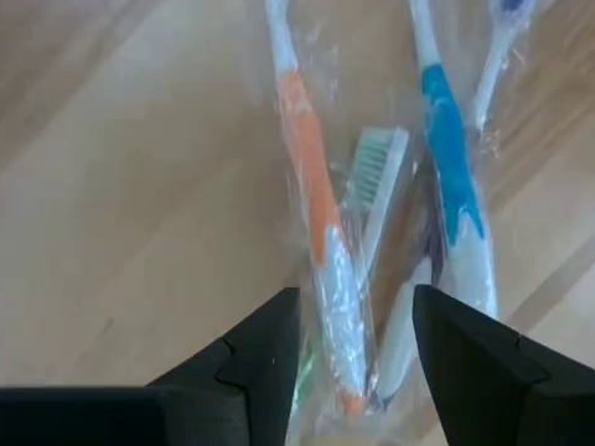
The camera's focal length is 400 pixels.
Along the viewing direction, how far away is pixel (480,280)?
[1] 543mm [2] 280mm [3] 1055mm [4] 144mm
4
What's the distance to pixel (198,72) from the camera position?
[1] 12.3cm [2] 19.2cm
1
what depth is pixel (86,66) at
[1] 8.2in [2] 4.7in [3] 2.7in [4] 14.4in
2
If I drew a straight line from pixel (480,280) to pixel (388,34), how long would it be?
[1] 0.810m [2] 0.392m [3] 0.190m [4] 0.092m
4
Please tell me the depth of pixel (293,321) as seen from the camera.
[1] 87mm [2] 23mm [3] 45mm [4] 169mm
1
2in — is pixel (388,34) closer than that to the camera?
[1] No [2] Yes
1
